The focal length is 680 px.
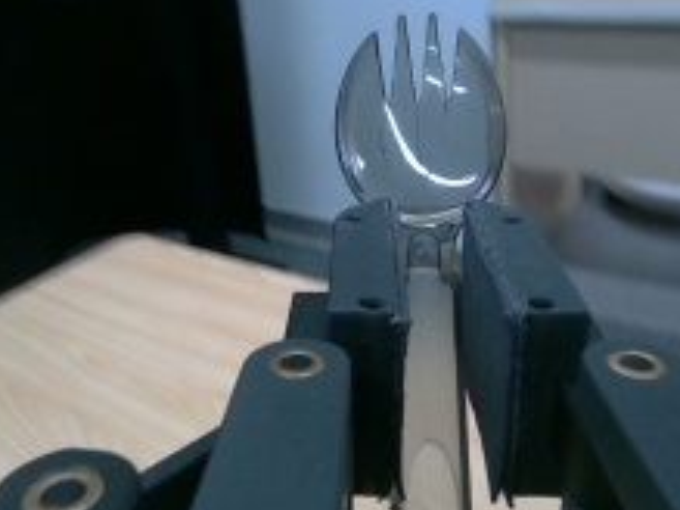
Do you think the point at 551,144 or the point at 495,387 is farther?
the point at 551,144

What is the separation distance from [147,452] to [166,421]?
0.030m

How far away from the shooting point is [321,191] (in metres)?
2.046

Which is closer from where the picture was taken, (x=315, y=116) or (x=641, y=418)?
(x=641, y=418)

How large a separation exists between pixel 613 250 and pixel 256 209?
983 millimetres

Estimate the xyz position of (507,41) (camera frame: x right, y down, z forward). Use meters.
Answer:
(0.384, -0.486, 1.498)

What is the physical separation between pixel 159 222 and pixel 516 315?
1.916 meters

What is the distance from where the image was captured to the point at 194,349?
56.4cm

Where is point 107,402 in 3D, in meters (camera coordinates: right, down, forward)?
(-0.171, 0.108, 0.514)

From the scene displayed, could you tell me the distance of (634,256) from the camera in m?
1.783

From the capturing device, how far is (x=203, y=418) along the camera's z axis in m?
0.486

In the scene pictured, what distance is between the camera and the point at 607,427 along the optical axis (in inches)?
2.47

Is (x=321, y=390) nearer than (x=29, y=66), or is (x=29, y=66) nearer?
(x=321, y=390)

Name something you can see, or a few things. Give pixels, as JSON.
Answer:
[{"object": "clear plastic spork", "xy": [420, 132]}]

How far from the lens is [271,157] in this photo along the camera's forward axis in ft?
6.917

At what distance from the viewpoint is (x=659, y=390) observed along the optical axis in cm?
6.5

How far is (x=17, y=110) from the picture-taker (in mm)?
1544

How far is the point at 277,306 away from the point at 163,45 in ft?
3.928
